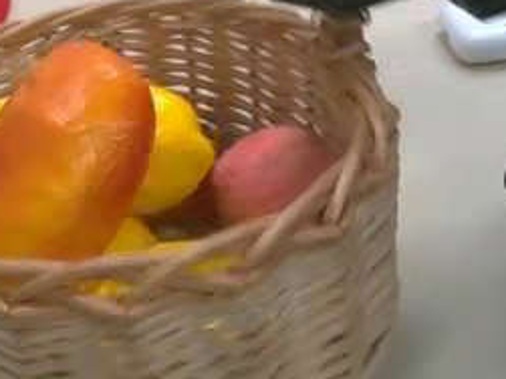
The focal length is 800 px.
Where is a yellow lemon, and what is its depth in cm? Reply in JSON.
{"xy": [182, 156], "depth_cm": 32.0}
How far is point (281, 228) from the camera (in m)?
0.217
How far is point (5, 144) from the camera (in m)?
0.274
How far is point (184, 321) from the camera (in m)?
0.212
